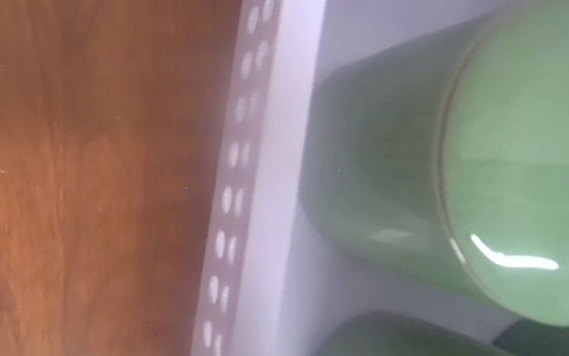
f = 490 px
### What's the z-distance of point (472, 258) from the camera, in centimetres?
13.8 centimetres.

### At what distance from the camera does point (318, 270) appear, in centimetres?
22.0 centimetres.

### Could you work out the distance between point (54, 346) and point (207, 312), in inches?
2.4 inches.

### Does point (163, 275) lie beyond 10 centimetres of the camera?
Yes.

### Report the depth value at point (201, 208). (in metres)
0.199 metres.

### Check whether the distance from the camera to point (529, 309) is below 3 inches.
No.

